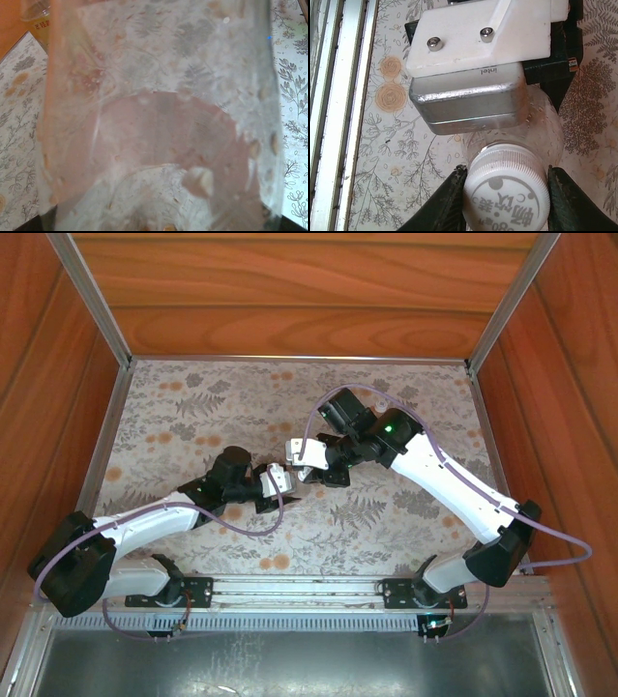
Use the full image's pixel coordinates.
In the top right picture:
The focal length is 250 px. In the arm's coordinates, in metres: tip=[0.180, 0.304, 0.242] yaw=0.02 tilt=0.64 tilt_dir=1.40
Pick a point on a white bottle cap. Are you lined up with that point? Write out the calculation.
White bottle cap: pixel (507, 194)
Spot straight below the gripper: (504, 180)
Gap right in the picture ~ -0.001 m
Gap up in the picture ~ -0.002 m
Picture right, in the arm's axes = (cos(yaw), sin(yaw)) = (cos(0.02), sin(0.02)) = (1.000, 0.020)
Picture up, in the arm's axes = (-sin(yaw), cos(yaw)) = (-0.020, 1.000)
Move = gap right * picture right + gap up * picture up = -0.001 * (1.000, 0.020) + (-0.002) * (-0.020, 1.000) = (-0.001, -0.002) m
Target = tip + move = (0.180, 0.304) + (-0.001, -0.002) = (0.179, 0.302) m
Distance to move = sqrt((-0.001)**2 + (-0.002)**2) = 0.002 m
Lined up (within 0.02 m)? 0.002 < 0.02, so yes
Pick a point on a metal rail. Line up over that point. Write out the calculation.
Metal rail: pixel (322, 103)
Spot straight below the gripper: (504, 180)
Gap right in the picture ~ -0.198 m
Gap up in the picture ~ 0.063 m
Picture right, in the arm's axes = (cos(yaw), sin(yaw)) = (cos(0.02), sin(0.02)) = (1.000, 0.020)
Picture up, in the arm's axes = (-sin(yaw), cos(yaw)) = (-0.020, 1.000)
Move = gap right * picture right + gap up * picture up = -0.198 * (1.000, 0.020) + 0.063 * (-0.020, 1.000) = (-0.199, 0.059) m
Target = tip + move = (0.180, 0.304) + (-0.199, 0.059) = (-0.019, 0.363) m
Distance to move = sqrt((-0.199)**2 + 0.059**2) = 0.208 m
Already lined up (within 0.02 m)? 0.208 >= 0.02, so no
